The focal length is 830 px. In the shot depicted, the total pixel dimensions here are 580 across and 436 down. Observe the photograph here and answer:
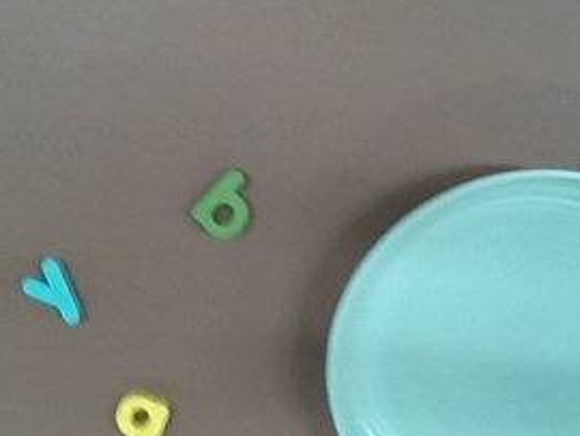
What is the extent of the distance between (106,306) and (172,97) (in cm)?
11.3

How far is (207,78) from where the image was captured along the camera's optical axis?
0.400 metres

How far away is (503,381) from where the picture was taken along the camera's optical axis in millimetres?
431

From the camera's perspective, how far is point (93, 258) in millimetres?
421

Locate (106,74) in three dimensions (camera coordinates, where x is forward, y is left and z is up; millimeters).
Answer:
(400, 89, 69)

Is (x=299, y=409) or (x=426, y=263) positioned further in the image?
(x=299, y=409)

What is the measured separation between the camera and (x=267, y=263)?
0.421 metres

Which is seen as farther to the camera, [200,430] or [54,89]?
[200,430]

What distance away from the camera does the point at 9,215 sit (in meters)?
0.417

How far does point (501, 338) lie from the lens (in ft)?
1.392

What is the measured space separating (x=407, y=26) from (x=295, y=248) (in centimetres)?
12.0

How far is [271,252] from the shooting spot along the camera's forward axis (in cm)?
42.0

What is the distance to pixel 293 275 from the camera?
42.2 cm

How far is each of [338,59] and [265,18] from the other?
0.040m

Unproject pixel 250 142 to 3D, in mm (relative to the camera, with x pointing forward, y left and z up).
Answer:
(407, 20, 37)

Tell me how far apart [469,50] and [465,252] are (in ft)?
0.320

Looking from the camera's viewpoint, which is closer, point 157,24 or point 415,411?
point 157,24

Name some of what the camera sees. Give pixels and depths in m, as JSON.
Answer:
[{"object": "green plate", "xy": [538, 355], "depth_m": 0.427}]
